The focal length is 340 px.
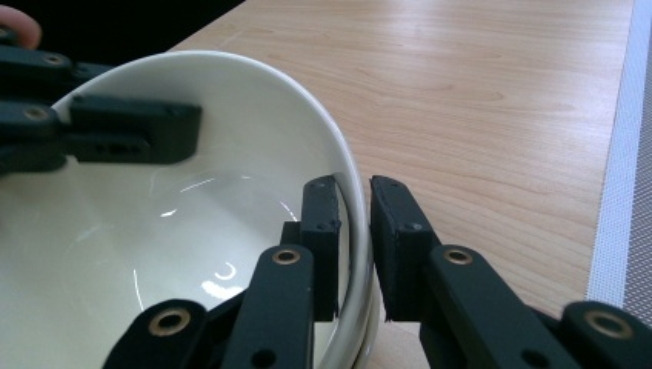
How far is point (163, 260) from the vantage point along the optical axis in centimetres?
16.4

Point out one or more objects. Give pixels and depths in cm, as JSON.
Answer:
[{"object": "bowl", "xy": [231, 154], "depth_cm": 15.2}]

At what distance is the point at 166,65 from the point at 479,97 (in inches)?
10.08

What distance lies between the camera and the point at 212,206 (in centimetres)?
16.5

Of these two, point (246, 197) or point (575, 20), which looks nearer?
point (246, 197)

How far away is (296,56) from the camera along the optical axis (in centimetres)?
38.2

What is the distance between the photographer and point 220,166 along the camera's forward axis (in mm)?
161

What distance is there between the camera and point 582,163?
0.713 ft

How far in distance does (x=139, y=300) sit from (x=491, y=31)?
389mm

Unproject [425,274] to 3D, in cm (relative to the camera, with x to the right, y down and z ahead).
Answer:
(2.1, 1.9, 6.9)

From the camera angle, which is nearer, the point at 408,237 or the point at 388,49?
the point at 408,237

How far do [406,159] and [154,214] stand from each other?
170 millimetres

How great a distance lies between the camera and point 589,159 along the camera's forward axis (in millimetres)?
219

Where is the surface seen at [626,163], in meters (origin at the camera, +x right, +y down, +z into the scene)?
(0.192, -0.013, 0.211)

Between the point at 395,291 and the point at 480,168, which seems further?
the point at 480,168

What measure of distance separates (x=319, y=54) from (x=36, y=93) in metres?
0.297

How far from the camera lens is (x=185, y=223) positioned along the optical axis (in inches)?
6.55

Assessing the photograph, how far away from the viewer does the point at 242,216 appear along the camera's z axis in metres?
0.164
